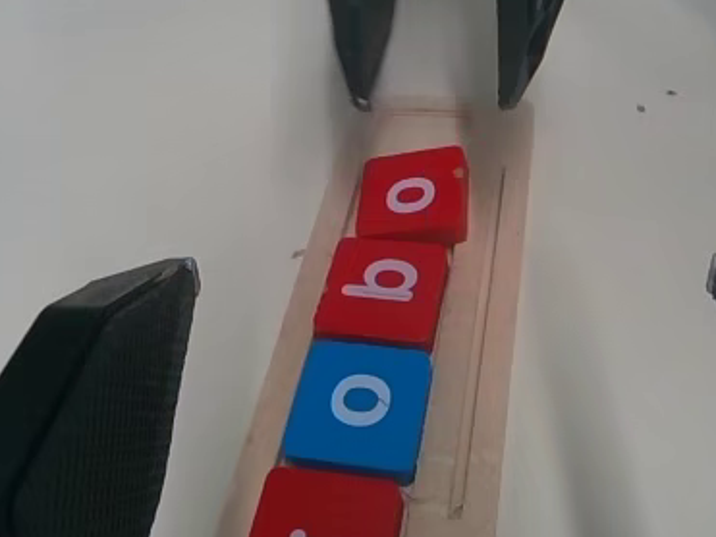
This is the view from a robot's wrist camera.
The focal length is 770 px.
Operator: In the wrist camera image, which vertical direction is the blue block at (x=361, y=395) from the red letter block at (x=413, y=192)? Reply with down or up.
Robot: down
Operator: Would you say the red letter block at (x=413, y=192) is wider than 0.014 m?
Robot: yes
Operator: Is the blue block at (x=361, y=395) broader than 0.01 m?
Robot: yes
